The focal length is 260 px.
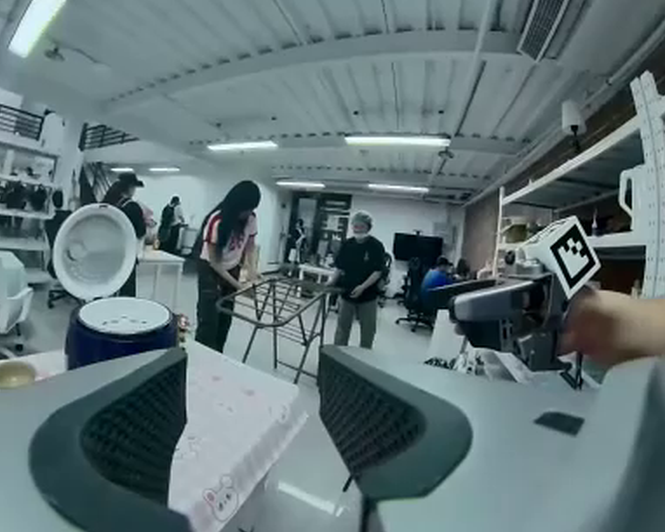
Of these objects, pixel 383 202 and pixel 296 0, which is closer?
pixel 296 0

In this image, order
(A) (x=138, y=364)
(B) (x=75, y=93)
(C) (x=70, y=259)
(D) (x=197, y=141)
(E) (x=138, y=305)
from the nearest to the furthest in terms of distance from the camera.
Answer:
(A) (x=138, y=364) → (C) (x=70, y=259) → (E) (x=138, y=305) → (B) (x=75, y=93) → (D) (x=197, y=141)

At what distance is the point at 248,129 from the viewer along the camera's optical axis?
3755 mm

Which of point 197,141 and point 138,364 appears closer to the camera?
point 138,364

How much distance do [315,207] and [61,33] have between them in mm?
4568

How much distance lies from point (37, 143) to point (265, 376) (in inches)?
152.64

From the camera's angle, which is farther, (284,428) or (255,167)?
(255,167)

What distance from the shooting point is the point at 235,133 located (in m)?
3.821

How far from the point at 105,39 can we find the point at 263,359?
11.748ft

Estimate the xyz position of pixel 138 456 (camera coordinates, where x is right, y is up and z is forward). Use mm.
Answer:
(-52, -61, 58)

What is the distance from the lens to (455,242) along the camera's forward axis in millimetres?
5579

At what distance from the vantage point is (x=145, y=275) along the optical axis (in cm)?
300.6

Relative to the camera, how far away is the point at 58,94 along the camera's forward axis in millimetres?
1786

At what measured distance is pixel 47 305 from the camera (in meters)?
1.785

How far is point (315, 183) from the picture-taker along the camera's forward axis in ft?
16.004

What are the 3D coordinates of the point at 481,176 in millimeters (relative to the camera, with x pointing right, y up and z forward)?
(3005, 1626, 5003)

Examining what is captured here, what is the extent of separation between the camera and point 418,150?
4122mm

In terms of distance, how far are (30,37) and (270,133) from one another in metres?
3.565

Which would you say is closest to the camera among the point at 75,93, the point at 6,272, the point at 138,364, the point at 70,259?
the point at 138,364

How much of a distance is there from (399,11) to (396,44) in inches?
10.29

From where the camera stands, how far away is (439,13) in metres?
1.394

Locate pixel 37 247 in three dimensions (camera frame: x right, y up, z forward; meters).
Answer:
(-3.352, 0.057, 1.833)

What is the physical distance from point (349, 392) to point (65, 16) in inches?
120.99
